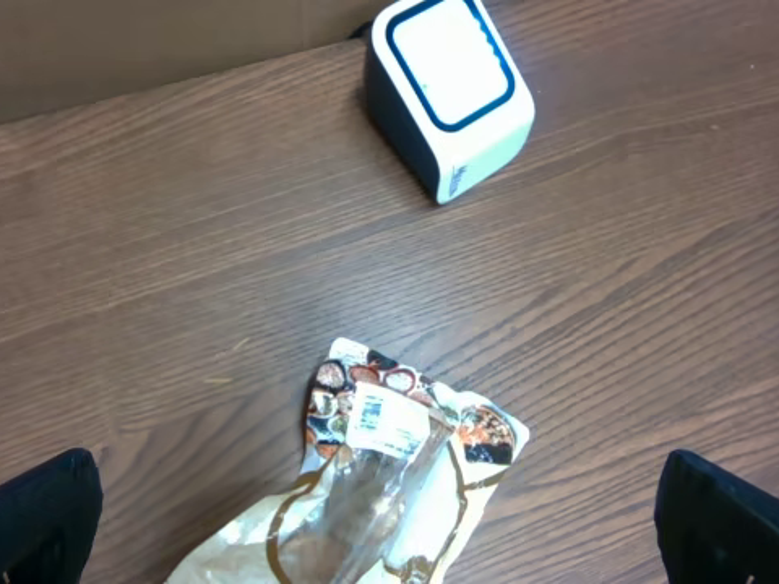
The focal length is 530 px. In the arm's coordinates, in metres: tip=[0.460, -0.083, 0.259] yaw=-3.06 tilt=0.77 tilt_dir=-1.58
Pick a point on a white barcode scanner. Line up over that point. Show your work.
White barcode scanner: pixel (450, 99)
Spot straight below the gripper: (329, 467)
Error right in the picture ≈ 0.070 m
Error up in the picture ≈ 0.235 m
Picture right, in the arm's axes = (cos(yaw), sin(yaw)) = (cos(-3.06), sin(-3.06)) = (-0.997, -0.082)
Picture up, in the arm's axes = (-sin(yaw), cos(yaw)) = (0.082, -0.997)
Move = error right * picture right + error up * picture up = 0.070 * (-0.997, -0.082) + 0.235 * (0.082, -0.997) = (-0.051, -0.240) m
Target = tip + move = (0.460, -0.083) + (-0.051, -0.240) = (0.409, -0.323) m
Length of the move = sqrt((-0.051)^2 + (-0.240)^2) = 0.245 m
Lined up to begin with (within 0.02 m)? 0.245 >= 0.02, so no
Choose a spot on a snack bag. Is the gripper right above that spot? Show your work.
Snack bag: pixel (450, 448)
Spot straight below the gripper: (329, 467)
Error right in the picture ≈ 0.080 m
Error up in the picture ≈ 0.012 m
Picture right, in the arm's axes = (cos(yaw), sin(yaw)) = (cos(-3.06), sin(-3.06)) = (-0.997, -0.082)
Picture up, in the arm's axes = (-sin(yaw), cos(yaw)) = (0.082, -0.997)
Move = error right * picture right + error up * picture up = 0.080 * (-0.997, -0.082) + 0.012 * (0.082, -0.997) = (-0.079, -0.019) m
Target = tip + move = (0.460, -0.083) + (-0.079, -0.019) = (0.381, -0.102) m
Length of the move = sqrt((-0.079)^2 + (-0.019)^2) = 0.081 m
Lined up (within 0.02 m)? 0.081 >= 0.02, so no
